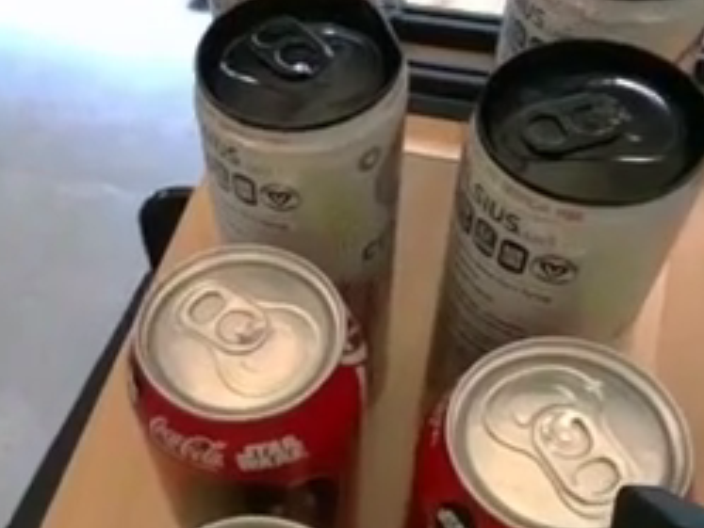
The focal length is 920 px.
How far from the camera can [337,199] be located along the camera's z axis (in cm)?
24.7

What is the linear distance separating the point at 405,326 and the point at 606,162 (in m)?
0.165

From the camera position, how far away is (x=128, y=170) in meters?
1.701

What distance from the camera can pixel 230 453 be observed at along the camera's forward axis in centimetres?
21.9

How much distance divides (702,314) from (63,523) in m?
0.396

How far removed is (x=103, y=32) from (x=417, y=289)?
1.735 meters

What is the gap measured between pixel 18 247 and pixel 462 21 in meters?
1.121

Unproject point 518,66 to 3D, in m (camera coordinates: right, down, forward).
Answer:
(0.040, -0.048, 0.243)

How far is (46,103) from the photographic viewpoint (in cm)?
182.3

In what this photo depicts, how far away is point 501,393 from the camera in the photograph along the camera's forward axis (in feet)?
0.723

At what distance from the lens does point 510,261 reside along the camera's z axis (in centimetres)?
23.6

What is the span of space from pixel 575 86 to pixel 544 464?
0.094 meters

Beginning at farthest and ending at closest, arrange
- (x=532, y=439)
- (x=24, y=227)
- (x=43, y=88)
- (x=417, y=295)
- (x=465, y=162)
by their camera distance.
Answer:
(x=43, y=88)
(x=24, y=227)
(x=417, y=295)
(x=465, y=162)
(x=532, y=439)

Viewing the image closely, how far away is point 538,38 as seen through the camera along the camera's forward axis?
0.915 feet

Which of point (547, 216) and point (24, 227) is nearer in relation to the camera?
point (547, 216)

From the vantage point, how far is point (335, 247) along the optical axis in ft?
0.855

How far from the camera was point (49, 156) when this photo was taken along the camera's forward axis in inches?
67.92

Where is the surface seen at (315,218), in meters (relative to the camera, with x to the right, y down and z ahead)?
(-0.011, -0.012, 0.251)

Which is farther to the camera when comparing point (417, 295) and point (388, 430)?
point (417, 295)

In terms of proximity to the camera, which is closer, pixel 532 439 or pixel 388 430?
pixel 532 439

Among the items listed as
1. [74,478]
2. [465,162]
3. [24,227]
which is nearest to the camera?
[465,162]

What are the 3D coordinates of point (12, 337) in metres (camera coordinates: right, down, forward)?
(-0.566, 0.120, 1.462)
